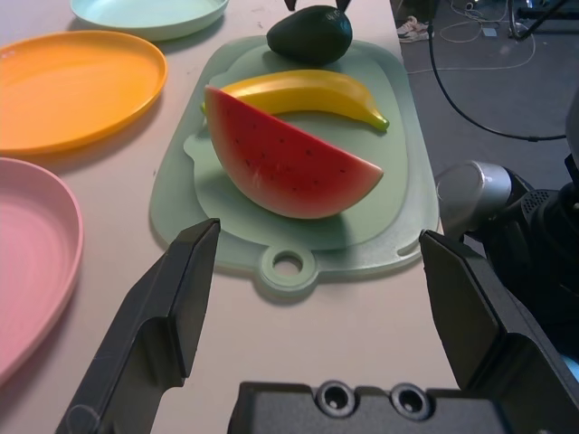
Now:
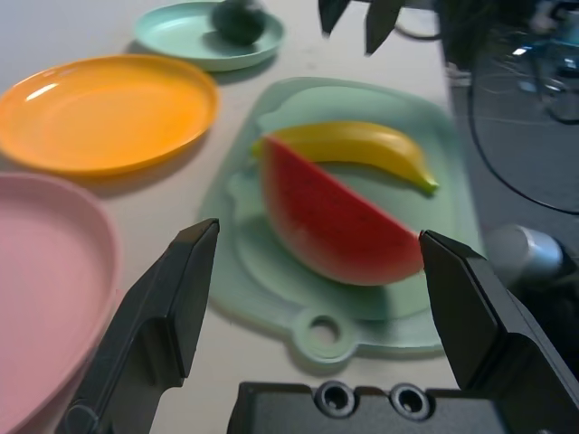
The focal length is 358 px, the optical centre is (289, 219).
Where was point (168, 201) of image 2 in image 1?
[128, 167]
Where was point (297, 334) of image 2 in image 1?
[262, 271]
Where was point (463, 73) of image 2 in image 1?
[424, 26]
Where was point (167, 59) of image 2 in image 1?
[111, 31]
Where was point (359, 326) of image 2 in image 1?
[321, 256]
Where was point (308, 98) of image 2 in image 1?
[258, 55]
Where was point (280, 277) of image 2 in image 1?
[243, 222]
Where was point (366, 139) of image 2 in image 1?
[316, 86]
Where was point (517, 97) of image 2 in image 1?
[481, 44]
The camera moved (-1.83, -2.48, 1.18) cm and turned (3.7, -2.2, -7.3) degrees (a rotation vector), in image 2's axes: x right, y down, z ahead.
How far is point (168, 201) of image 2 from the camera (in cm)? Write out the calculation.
Match in image 1: (128, 167)
Lens distortion: small
Without the rotation = (128, 167) rotated by (-3.7, 2.2, 7.3) degrees = (152, 172)
Parallax in y = 172 − 201 = -29 px
Pixels from centre = 172 − 219 = -47 px
Depth = (focal length × move down − pixels from centre × move ahead) / parallax = (358 × (-2.48) − (-47) × 1.18) / (-29) = (-887.84 − (-55.46)) / (-29) = -832.38 / (-29) = 28.7 cm
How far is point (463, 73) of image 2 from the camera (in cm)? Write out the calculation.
Match in image 1: (424, 26)
Lens distortion: small
Without the rotation = (424, 26) rotated by (-3.7, 2.2, 7.3) degrees = (457, 71)
Parallax in x = 457 − 463 = -6 px, too small to triangulate
Estimated depth ≈ 232.4 cm
